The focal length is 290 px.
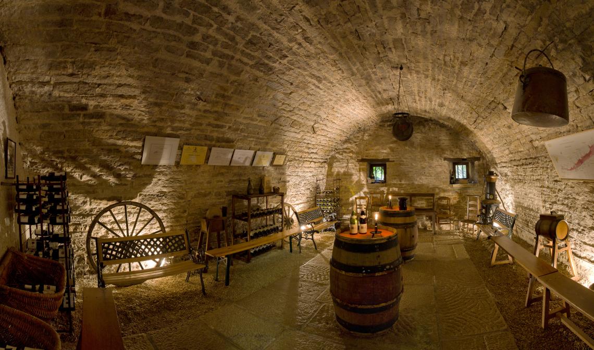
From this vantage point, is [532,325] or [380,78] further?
[380,78]

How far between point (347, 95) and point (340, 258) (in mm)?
3585

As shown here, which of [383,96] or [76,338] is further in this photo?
[383,96]

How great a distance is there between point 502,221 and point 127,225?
19.4ft

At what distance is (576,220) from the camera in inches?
144

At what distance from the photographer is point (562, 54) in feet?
7.85

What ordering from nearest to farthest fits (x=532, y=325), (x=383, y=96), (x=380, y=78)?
(x=532, y=325) → (x=380, y=78) → (x=383, y=96)

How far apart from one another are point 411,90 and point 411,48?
192cm

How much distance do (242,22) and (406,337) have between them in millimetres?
3347

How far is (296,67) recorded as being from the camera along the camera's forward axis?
156 inches

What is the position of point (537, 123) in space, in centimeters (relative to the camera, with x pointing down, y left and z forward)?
(-43, -202, 246)

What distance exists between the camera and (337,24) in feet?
10.1

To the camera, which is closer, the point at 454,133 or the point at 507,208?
the point at 507,208

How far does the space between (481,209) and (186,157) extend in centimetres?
619

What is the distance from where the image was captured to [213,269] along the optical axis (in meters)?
4.49

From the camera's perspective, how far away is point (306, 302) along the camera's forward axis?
10.9 ft

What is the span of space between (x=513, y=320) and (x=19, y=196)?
4.75 m

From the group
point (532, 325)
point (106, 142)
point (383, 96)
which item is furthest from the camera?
point (383, 96)

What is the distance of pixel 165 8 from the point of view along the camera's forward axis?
2566 millimetres

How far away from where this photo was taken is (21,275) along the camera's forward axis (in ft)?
7.72

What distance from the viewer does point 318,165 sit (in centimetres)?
786

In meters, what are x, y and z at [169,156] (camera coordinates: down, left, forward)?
(-0.26, 1.78, 4.09)

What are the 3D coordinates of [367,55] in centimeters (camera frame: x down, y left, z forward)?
(-154, -91, 379)
